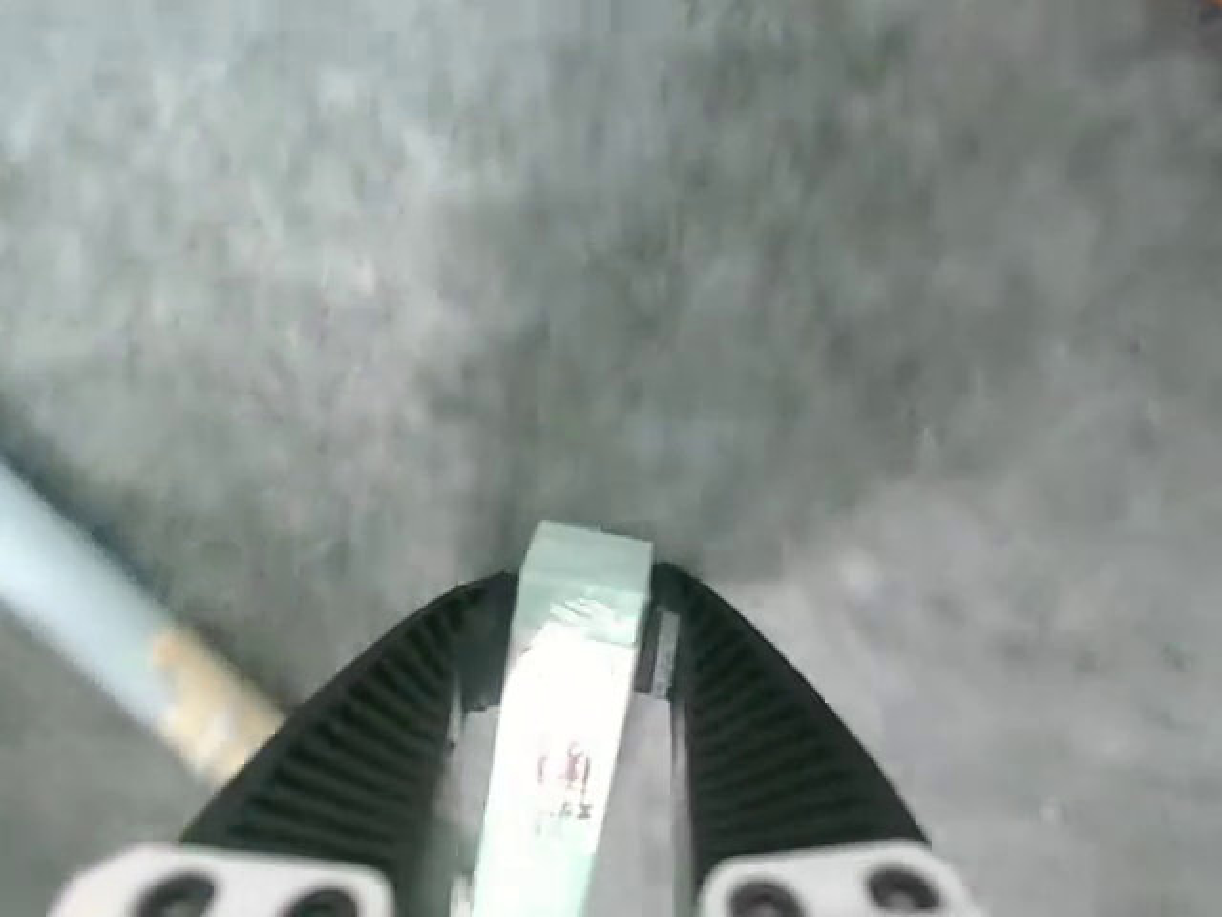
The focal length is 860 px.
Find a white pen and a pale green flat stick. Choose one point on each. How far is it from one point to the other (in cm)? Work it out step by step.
White pen: at (113, 640), depth ≈ 12.1 cm
Pale green flat stick: at (571, 660), depth ≈ 11.3 cm
Offset across the image ≈ 6.5 cm
Depth offset = 12.1 − 11.3 = 0.8 cm
Straight-line distance = √(offset across the image² + depth offset²) = √(6.5² + 0.8²) = 6.5 cm
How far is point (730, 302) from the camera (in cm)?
10.9
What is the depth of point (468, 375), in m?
0.114
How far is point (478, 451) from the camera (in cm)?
11.8
